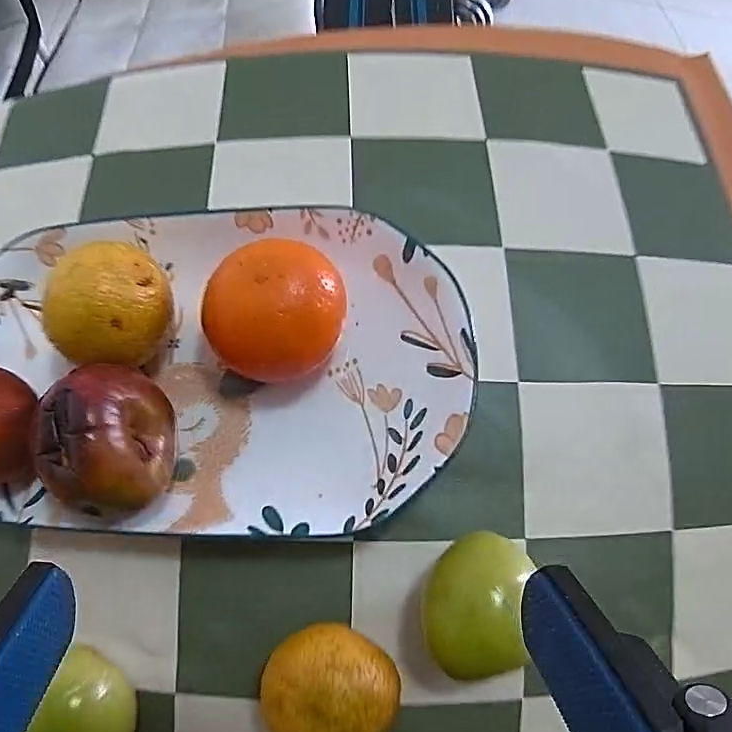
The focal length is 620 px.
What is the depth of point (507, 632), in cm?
21.8
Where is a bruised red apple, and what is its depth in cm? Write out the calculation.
Position in the image: (106, 445)
Edges: (104, 364), (104, 515)
Size in the image = 515 - 364 = 151 px
Physical size ~ 6.1 cm
Distance = focal length * physical size / size in the image = 620 * 6.1 / 151 = 25.0 cm
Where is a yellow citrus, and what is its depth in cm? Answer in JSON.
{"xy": [331, 688], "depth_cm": 21.1}
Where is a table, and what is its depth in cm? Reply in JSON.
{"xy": [561, 343], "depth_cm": 29.2}
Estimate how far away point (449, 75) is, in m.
0.35
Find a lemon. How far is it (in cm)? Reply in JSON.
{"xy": [108, 303], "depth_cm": 25.1}
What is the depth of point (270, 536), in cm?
25.1
